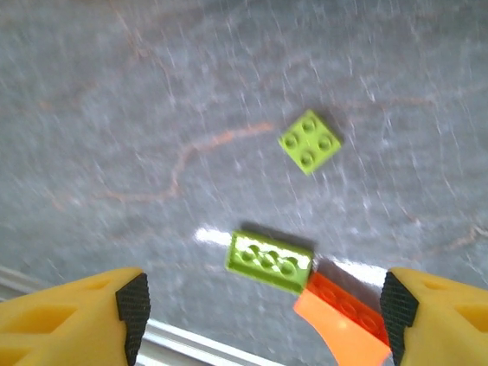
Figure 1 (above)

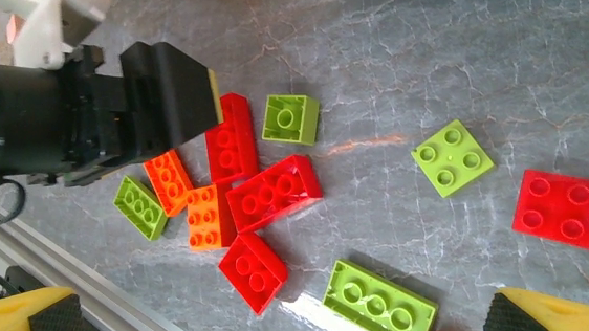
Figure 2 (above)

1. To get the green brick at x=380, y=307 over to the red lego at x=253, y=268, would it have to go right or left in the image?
left
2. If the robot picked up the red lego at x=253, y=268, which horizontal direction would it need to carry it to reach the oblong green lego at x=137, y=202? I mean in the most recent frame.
left
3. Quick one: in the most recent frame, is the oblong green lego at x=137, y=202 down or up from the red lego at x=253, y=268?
up
